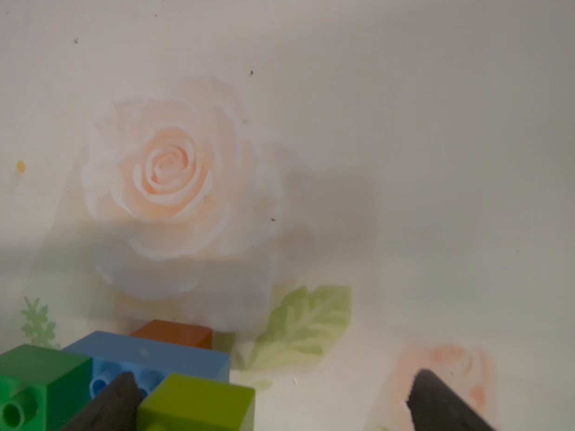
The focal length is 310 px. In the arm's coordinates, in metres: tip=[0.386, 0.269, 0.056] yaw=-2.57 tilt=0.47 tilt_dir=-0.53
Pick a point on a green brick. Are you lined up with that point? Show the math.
Green brick: pixel (197, 415)
Spot straight below the gripper: (299, 319)
Offset right in the picture ~ -0.017 m
Offset up in the picture ~ -0.001 m
Picture right, in the arm's axes = (cos(yaw), sin(yaw)) = (cos(-2.57), sin(-2.57)) = (-0.841, -0.541)
Picture up, in the arm's axes = (-sin(yaw), cos(yaw)) = (0.541, -0.841)
Move = offset right * picture right + offset up * picture up = -0.017 * (-0.841, -0.541) + (-0.001) * (0.541, -0.841) = (0.014, 0.010) m
Goal = tip + move = (0.386, 0.269) + (0.014, 0.010) = (0.400, 0.279) m
Length of the move = sqrt(0.014**2 + 0.010**2) = 0.017 m
Lined up (within 0.02 m)? 0.017 < 0.02, so yes
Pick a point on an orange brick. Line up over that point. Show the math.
Orange brick: pixel (169, 332)
Spot straight below the gripper: (299, 319)
Offset right in the picture ~ -0.060 m
Offset up in the picture ~ -0.008 m
Picture right, in the arm's axes = (cos(yaw), sin(yaw)) = (cos(-2.57), sin(-2.57)) = (-0.841, -0.541)
Picture up, in the arm's axes = (-sin(yaw), cos(yaw)) = (0.541, -0.841)
Move = offset right * picture right + offset up * picture up = -0.060 * (-0.841, -0.541) + (-0.008) * (0.541, -0.841) = (0.046, 0.039) m
Goal = tip + move = (0.386, 0.269) + (0.046, 0.039) = (0.432, 0.308) m
Length of the move = sqrt(0.046**2 + 0.039**2) = 0.060 m
Lined up before the move (within 0.02 m)? 0.060 >= 0.02, so no
